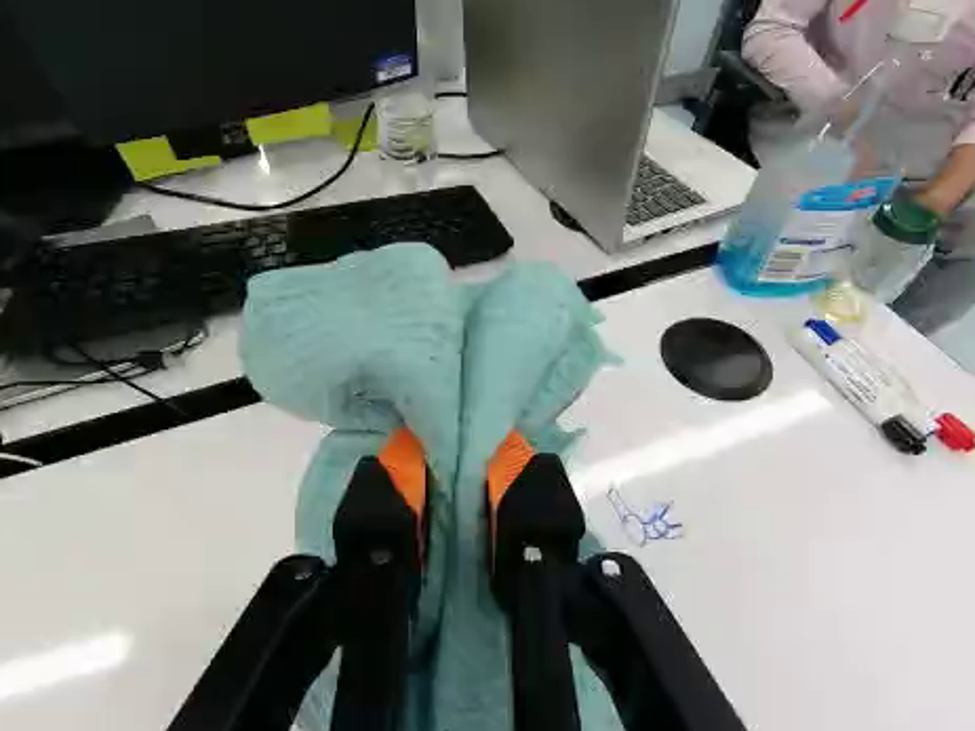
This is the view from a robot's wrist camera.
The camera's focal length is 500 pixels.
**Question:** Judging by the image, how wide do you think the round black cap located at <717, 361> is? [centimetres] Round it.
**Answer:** roughly 9 cm

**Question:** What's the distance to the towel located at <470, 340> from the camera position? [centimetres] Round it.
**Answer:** roughly 15 cm

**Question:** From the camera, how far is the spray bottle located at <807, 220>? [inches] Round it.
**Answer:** roughly 16 in

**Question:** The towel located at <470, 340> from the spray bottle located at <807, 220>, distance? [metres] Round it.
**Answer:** roughly 0.39 m

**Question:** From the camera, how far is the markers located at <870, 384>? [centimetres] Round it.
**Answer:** roughly 39 cm

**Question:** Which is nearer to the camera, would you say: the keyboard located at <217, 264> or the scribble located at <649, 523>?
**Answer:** the scribble

